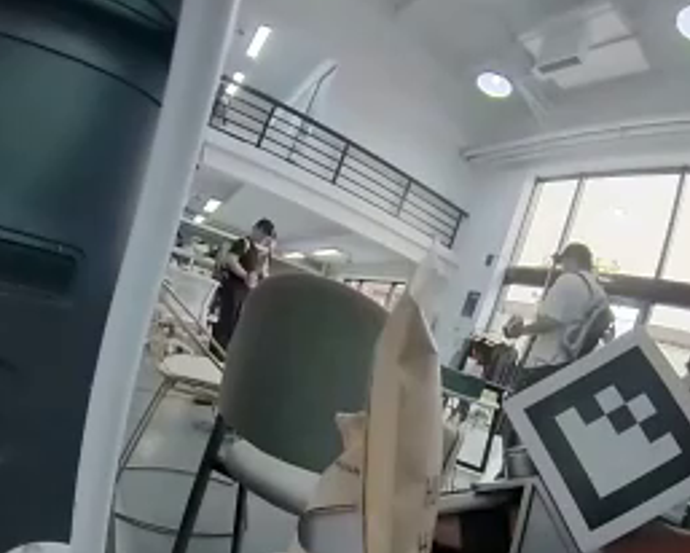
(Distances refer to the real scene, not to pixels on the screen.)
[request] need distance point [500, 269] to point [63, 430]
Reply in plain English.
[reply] That's roughly 638 cm.
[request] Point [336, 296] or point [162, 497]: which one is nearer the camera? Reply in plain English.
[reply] Point [336, 296] is closer.
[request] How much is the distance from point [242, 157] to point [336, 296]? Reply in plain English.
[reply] Best guess: 541 cm.
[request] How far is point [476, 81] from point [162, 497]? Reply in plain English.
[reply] Estimated: 644 cm.
